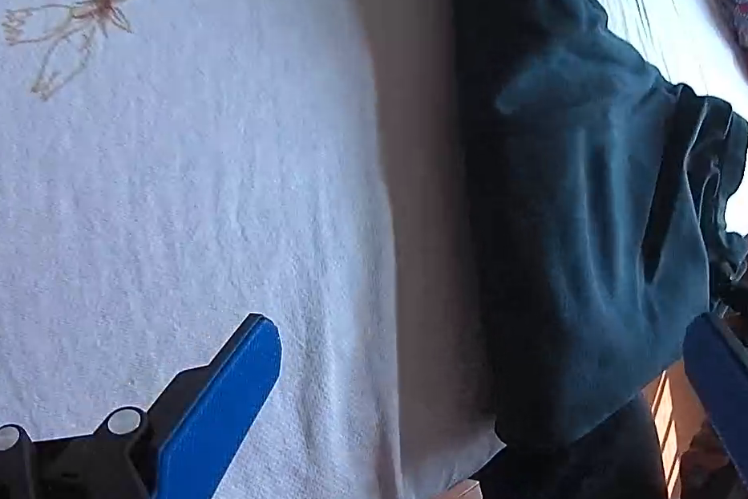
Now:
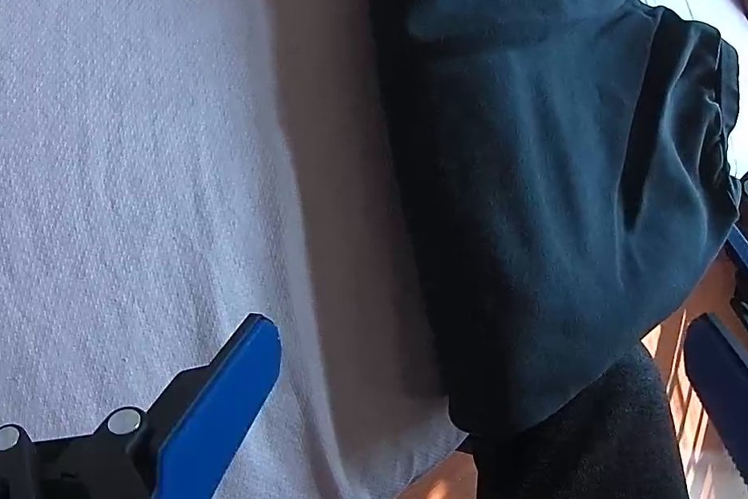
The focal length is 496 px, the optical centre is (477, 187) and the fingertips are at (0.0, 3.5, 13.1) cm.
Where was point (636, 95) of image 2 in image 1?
[658, 163]
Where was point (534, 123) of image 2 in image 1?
[587, 188]
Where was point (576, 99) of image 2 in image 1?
[616, 165]
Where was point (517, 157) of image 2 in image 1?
[572, 216]
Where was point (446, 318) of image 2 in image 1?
[504, 351]
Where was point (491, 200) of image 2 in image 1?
[550, 250]
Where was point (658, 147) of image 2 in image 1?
[676, 209]
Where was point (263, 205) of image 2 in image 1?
[366, 244]
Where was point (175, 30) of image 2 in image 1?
[301, 80]
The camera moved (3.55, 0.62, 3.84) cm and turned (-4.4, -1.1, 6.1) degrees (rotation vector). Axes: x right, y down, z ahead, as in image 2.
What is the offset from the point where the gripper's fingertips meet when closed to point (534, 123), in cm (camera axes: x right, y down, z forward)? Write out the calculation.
In image 1: (587, 188)
Lens distortion: small
Without the rotation = (587, 188) rotated by (4.4, 1.1, -6.1) degrees = (595, 138)
Parallax in x = 595 − 534 = 61 px
Pixels from centre = 595 − 477 = 118 px
Depth = (focal length × move right − pixels from centre × move ahead) ÷ parallax = (496 × 3.55 − 118 × 3.84) ÷ 61 = (1760.8 − 453.12) ÷ 61 = 1307.68 ÷ 61 = 21.4 cm
Right of the camera = (x − centre x) × depth ÷ focal length = (534 − 477) × 21.4 ÷ 496 = 2.5 cm
Down from the camera = (y − centre y) × depth ÷ focal length = (123 − 187) × 21.4 ÷ 496 = -2.8 cm
Offset = (right, down, depth) − fingertips = (2.5, -2.8, 21.4) − (0.0, 3.5, 13.1) = (2.5, -6.3, 8.3) cm
Is that point where the fingertips would close? no
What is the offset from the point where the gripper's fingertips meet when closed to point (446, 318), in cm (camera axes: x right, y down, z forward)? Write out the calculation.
In image 1: (504, 351)
Lens distortion: small
Without the rotation = (504, 351) rotated by (4.4, 1.1, -6.1) degrees = (528, 306)
Parallax in x = 528 − 446 = 82 px
Pixels from centre = 528 − 477 = 51 px
Depth = (focal length × move right − pixels from centre × move ahead) ÷ parallax = (496 × 3.55 − 51 × 3.84) ÷ 82 = (1760.8 − 195.84) ÷ 82 = 1564.96 ÷ 82 = 19.1 cm
Right of the camera ≈ -1.2 cm
Down from the camera ≈ 5.2 cm
Offset = (right, down, depth) − fingertips = (-1.2, 5.2, 19.1) − (0.0, 3.5, 13.1) = (-1.2, 1.7, 6.0) cm
Is that point where the fingertips would close? no
